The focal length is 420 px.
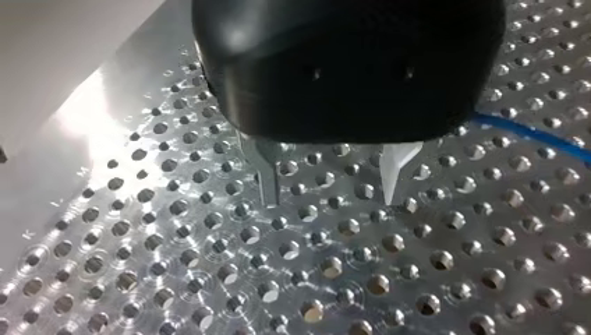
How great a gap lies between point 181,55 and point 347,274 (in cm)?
18.2

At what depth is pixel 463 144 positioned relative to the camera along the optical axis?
20.7cm

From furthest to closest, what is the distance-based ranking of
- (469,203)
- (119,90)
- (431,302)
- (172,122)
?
(119,90) → (172,122) → (469,203) → (431,302)

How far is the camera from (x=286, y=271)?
182mm

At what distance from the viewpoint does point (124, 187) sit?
0.219 m

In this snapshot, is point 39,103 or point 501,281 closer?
point 501,281

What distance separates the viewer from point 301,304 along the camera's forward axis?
0.172 metres

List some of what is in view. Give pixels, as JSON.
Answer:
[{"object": "cable", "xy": [530, 136]}]

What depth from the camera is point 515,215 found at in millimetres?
183

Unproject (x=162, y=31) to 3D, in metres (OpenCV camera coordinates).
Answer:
(-0.094, -0.102, 0.291)

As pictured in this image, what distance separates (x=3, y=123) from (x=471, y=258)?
27.7 cm

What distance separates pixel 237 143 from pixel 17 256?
11.9 cm

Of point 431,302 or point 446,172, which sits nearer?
point 431,302

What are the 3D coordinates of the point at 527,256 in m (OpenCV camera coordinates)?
(0.092, 0.030, 0.172)

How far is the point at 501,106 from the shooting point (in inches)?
8.56

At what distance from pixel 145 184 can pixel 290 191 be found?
0.076 metres

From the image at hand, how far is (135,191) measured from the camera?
21.6cm

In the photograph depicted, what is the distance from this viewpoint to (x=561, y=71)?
0.744 ft
